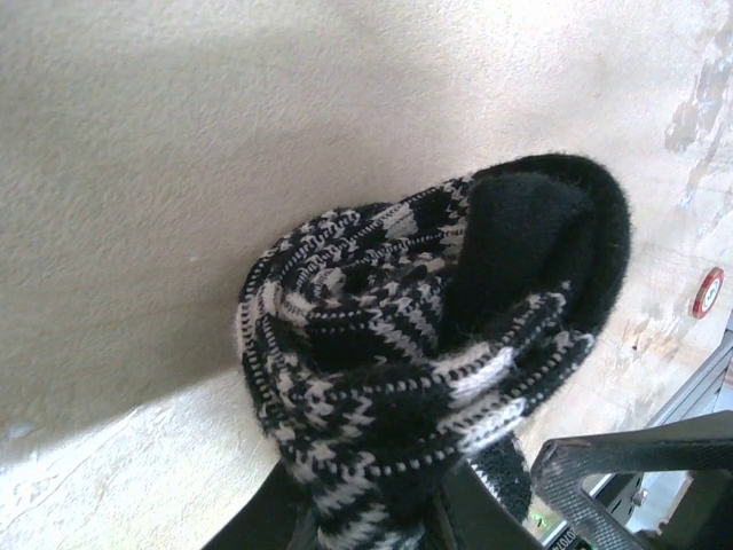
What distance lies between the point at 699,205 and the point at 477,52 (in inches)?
8.73

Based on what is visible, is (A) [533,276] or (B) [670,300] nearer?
(A) [533,276]

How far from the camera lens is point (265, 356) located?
0.077 meters

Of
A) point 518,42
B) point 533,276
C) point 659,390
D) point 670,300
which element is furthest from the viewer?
point 659,390

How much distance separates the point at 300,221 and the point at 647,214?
19.6 centimetres

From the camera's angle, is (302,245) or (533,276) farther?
(302,245)

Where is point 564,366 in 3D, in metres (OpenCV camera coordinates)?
(0.029, 0.013, 0.064)

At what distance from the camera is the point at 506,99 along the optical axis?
0.131 m

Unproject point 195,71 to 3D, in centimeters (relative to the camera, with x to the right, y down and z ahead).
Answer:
(-3.0, -3.6, 8.0)

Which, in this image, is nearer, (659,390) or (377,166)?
(377,166)

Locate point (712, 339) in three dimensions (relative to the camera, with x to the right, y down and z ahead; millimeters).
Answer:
(315, 61, 397)

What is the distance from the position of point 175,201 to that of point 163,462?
0.060 metres

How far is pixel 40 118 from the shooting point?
0.069 metres

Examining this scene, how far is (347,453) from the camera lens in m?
0.061

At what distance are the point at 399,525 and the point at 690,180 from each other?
0.260 m

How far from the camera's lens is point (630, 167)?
19.3 centimetres

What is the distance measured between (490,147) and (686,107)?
142 mm

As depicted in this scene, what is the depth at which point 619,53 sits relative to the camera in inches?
6.28

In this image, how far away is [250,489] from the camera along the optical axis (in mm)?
120

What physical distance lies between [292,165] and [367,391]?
0.180 ft

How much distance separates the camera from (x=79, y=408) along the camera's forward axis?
8.6 centimetres

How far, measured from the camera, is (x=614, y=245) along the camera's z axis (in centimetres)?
6.9

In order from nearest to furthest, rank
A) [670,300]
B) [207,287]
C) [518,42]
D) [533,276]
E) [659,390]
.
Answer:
[533,276] < [207,287] < [518,42] < [670,300] < [659,390]
